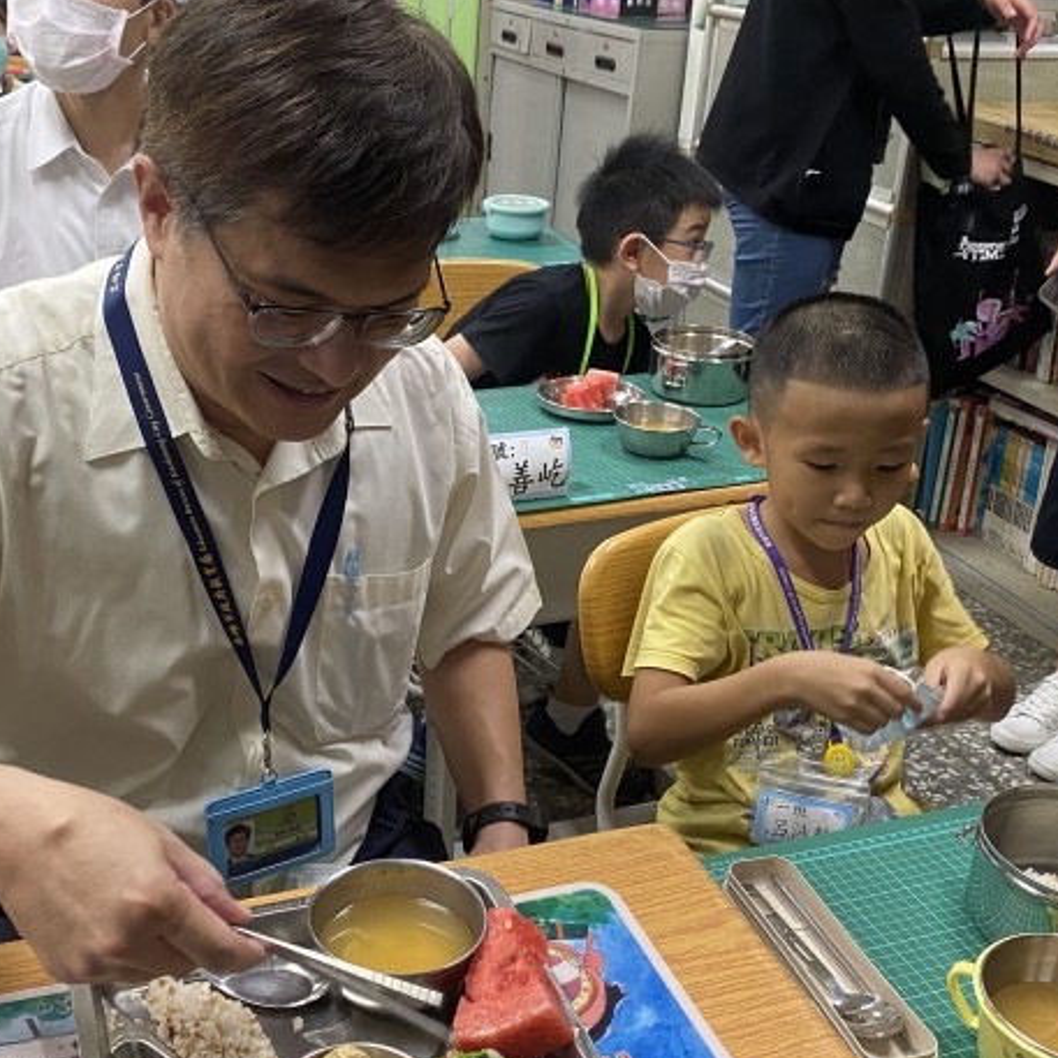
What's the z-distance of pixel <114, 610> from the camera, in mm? The depth is 1356 millimetres.
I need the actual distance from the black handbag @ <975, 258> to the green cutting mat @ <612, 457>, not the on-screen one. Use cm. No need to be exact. About 92 centimetres, straight-line.
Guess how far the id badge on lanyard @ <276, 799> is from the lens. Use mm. Estimated at 1410 millimetres.
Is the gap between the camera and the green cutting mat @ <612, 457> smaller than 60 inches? No
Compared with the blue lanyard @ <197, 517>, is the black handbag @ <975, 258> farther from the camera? Yes
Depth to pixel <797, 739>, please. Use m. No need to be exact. The camera is 1.68 metres from pixel <797, 739>.
